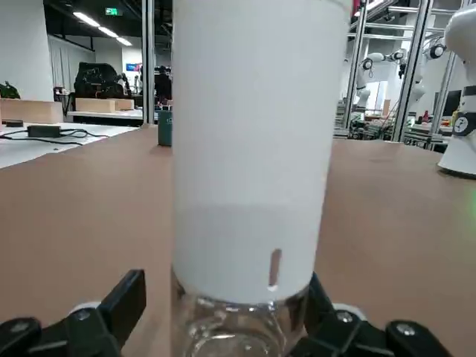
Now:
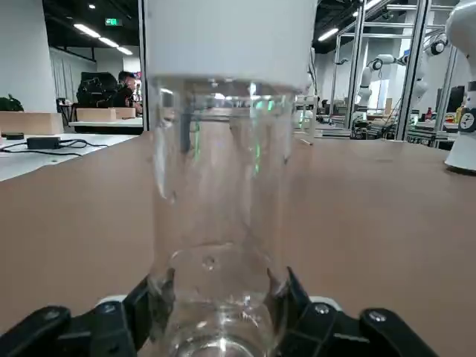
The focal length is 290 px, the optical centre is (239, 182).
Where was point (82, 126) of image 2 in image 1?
[81, 116]
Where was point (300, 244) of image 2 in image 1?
hidden
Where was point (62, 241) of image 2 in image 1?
[71, 225]
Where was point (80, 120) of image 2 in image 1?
[79, 109]
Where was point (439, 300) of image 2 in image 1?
[425, 288]
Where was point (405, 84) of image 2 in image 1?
[403, 86]
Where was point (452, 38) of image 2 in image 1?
[450, 44]
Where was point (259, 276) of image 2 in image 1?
moved
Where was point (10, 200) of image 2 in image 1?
[17, 185]
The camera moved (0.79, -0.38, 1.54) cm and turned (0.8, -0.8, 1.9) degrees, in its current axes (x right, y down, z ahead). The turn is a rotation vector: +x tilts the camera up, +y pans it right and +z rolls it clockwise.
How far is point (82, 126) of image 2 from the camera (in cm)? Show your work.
In image 1: (81, 116)
Lens distortion: small
Without the rotation = (81, 116) rotated by (-0.8, 0.8, -1.9) degrees = (85, 126)
Disparity in x = 85 - 82 = 3 px, too small to triangulate
Depth by eye ≈ 195.9 cm
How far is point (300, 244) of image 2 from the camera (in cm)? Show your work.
In image 1: hidden, so can't triangulate
Depth by eye ≈ 30.4 cm
